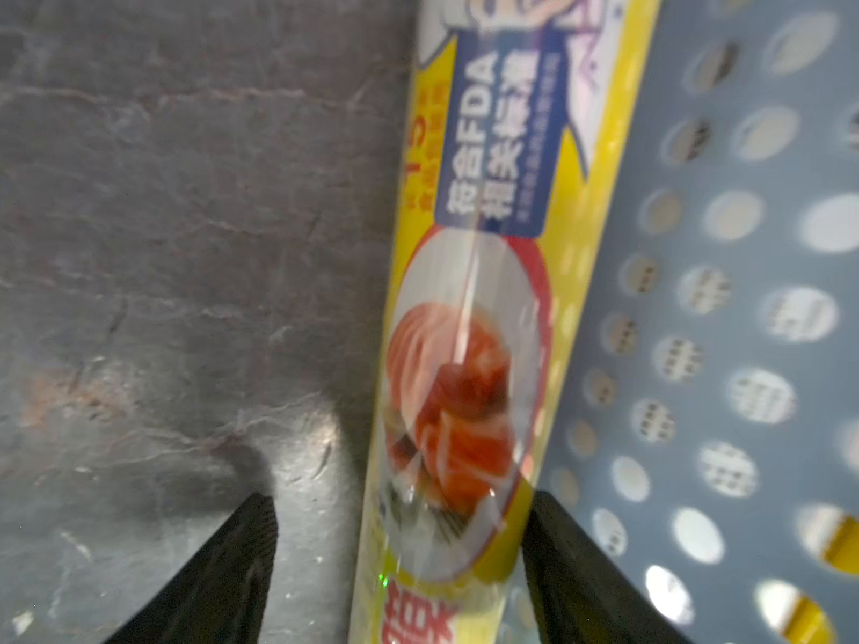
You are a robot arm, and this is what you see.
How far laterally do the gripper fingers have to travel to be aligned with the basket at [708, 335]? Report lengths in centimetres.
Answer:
6 centimetres right.
